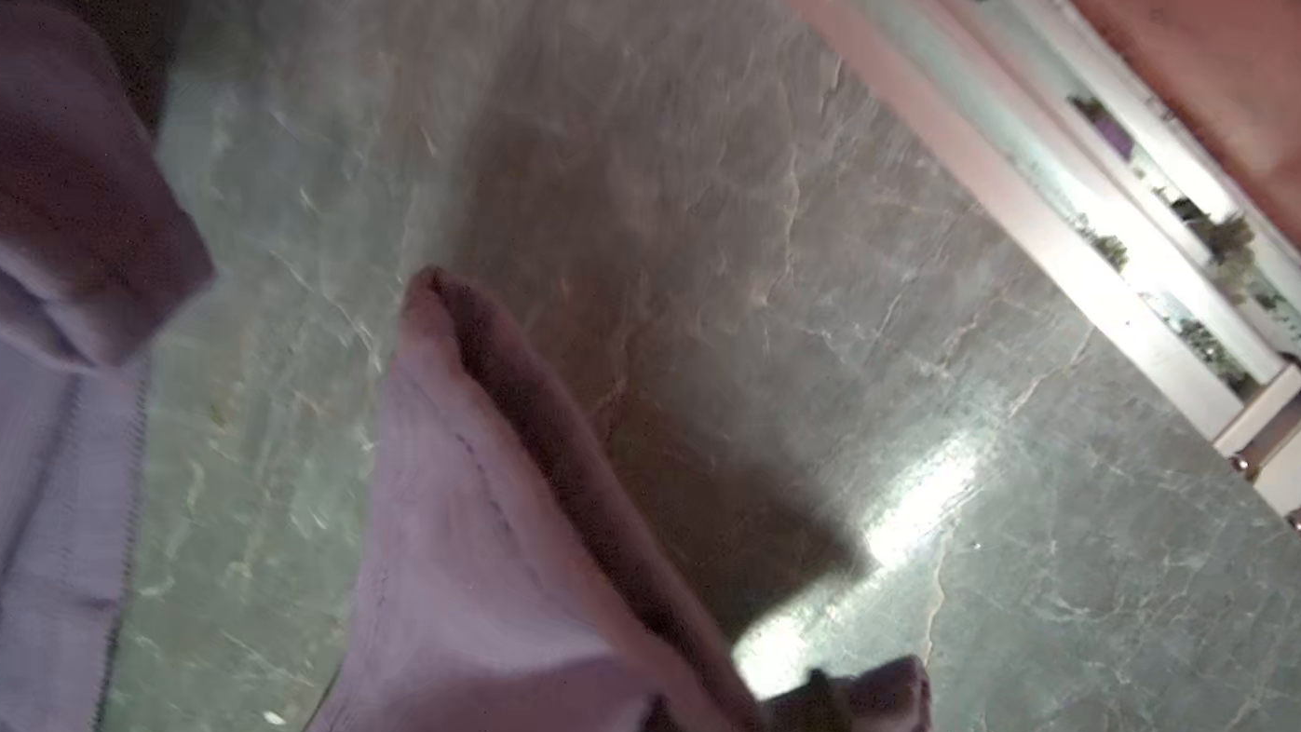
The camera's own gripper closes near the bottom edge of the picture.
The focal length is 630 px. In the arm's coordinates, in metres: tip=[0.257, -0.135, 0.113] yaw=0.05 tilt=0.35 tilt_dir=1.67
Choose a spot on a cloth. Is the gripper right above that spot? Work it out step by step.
Cloth: pixel (29, 253)
Spot straight below the gripper: (745, 494)
Error right in the picture ≈ -0.138 m
Error up in the picture ≈ 0.067 m
Picture right, in the arm's axes = (cos(yaw), sin(yaw)) = (cos(0.05), sin(0.05)) = (0.999, 0.050)
Picture up, in the arm's axes = (-sin(yaw), cos(yaw)) = (-0.050, 0.999)
Move = error right * picture right + error up * picture up = -0.138 * (0.999, 0.050) + 0.067 * (-0.050, 0.999) = (-0.141, 0.060) m
Goal = tip + move = (0.257, -0.135) + (-0.141, 0.060) = (0.116, -0.075) m
Distance to move = sqrt((-0.141)^2 + 0.060^2) = 0.153 m
Lined up (within 0.02 m)? 0.153 >= 0.02, so no
